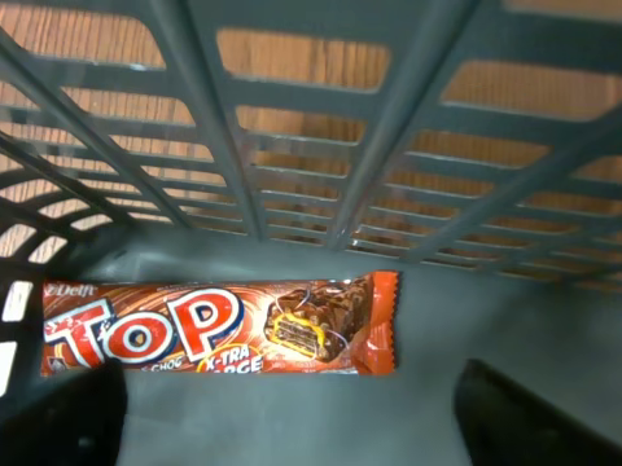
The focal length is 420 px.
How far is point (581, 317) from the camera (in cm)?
21.1
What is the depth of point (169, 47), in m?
0.070
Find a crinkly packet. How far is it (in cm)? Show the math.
Location: (306, 325)
Edge pixels: (44, 322), (391, 322)
Apparent size = 391 − 44 = 347 px
Actual size ≈ 16.9 cm
Distance from the camera = focal length × actual size ÷ apparent size = 420 × 16.9 ÷ 347 = 20.5 cm
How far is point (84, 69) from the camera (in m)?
0.081
